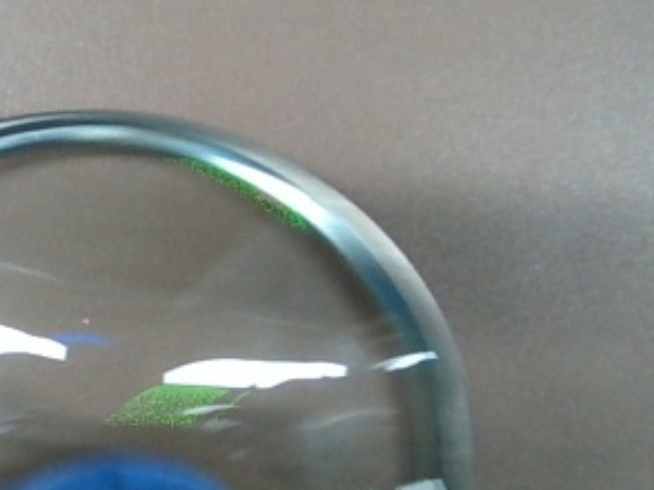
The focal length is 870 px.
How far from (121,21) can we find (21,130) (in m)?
0.033

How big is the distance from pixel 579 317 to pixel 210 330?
3.51 inches

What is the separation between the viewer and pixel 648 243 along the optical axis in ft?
0.726

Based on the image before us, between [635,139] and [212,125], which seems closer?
[212,125]

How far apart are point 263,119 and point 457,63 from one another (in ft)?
0.153

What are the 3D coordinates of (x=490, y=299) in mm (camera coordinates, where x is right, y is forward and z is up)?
(38, 214, -13)

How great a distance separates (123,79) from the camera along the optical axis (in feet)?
0.623

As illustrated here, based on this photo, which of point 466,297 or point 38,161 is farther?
point 466,297

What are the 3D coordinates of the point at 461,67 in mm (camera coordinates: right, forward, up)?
(30, 207, 41)

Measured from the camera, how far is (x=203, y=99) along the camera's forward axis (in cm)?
19.4

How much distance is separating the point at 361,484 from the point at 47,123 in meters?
0.113

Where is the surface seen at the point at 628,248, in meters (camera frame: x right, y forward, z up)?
(0.071, 0.220, -0.001)

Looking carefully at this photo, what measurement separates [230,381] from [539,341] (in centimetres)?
7.5

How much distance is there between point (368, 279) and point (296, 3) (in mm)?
66

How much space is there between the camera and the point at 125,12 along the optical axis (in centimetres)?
18.9

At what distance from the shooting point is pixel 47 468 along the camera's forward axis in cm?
19.3

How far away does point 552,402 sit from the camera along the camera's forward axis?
0.220 m

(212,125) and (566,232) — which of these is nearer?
(212,125)

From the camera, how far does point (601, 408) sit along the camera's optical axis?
223mm

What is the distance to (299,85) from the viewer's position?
0.199 meters

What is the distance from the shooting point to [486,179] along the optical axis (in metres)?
0.211
